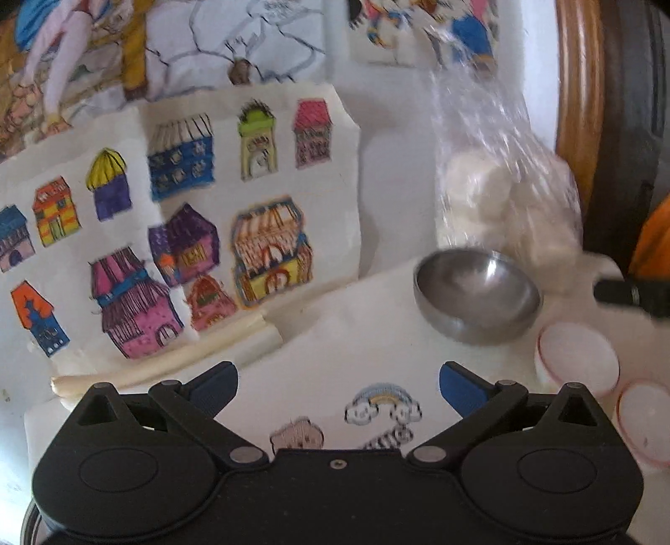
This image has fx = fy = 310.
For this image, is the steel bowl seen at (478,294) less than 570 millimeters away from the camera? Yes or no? Yes.
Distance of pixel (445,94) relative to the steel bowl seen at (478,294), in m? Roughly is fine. They're about 0.21 meters apart.
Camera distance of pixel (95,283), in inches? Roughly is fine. Depth: 8 inches.
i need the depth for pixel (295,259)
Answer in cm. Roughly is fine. About 31 centimeters from the camera.
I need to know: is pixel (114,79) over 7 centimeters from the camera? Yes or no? Yes.
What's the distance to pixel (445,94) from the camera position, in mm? Close to 276 millimeters.
